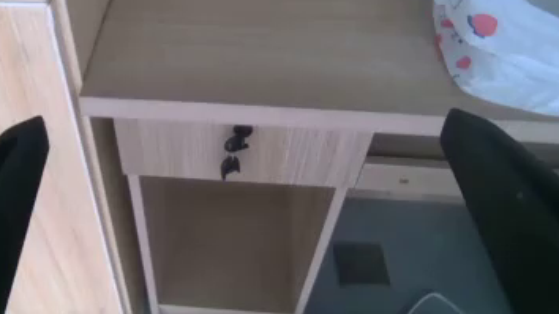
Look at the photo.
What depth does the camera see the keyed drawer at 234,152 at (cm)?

57.6 cm

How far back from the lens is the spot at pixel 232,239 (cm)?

102.9 cm

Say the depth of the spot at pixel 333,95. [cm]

55.8 cm

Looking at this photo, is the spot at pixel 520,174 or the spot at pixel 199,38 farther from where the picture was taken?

The spot at pixel 199,38

